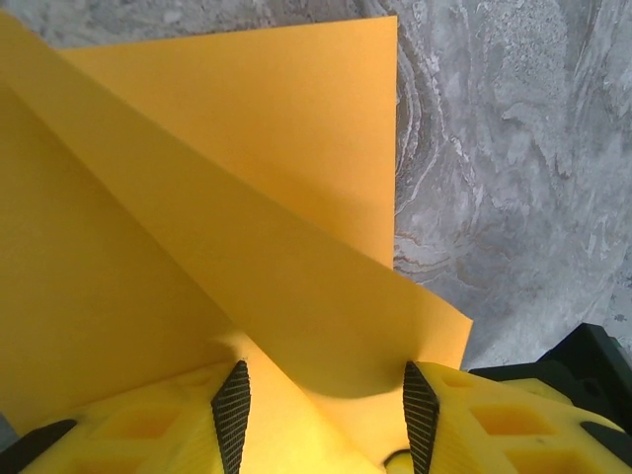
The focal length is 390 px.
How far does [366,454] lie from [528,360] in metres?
0.230

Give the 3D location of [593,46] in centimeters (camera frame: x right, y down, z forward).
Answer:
(14.8, -10.3, 20.7)

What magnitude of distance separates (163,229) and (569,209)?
0.279m

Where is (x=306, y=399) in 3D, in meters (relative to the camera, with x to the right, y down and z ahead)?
(-0.004, 0.045, 0.108)

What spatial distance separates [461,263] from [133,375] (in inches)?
5.27

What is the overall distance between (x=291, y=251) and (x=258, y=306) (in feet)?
0.044

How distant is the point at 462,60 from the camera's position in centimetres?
12.5

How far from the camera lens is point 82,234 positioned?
0.199ft

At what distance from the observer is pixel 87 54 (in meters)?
0.056

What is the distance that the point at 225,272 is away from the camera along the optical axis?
0.237 ft

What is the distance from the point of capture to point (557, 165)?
0.220 m

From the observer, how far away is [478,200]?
0.526 ft

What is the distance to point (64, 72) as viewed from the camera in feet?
0.167

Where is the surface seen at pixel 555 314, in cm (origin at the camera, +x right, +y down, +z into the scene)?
(19.6, 6.4, 32.1)

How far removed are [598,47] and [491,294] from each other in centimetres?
15.1

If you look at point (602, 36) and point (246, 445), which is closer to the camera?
point (246, 445)

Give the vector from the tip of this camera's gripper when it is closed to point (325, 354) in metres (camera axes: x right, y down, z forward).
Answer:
(0.000, -0.007, 0.001)

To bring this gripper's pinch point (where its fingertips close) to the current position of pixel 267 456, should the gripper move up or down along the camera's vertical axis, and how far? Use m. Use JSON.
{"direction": "down", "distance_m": 0.026}

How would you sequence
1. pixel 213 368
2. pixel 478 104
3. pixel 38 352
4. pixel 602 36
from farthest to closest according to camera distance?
pixel 602 36 → pixel 478 104 → pixel 213 368 → pixel 38 352

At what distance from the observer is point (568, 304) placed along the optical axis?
1.133 feet

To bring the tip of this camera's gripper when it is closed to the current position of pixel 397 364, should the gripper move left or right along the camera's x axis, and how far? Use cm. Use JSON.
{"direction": "right", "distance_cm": 2.0}

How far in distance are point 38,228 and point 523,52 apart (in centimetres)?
17.2

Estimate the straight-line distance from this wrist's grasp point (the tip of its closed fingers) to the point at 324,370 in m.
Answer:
0.004

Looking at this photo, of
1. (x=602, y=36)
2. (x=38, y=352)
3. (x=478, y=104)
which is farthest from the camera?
(x=602, y=36)

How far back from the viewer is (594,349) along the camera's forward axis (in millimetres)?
149
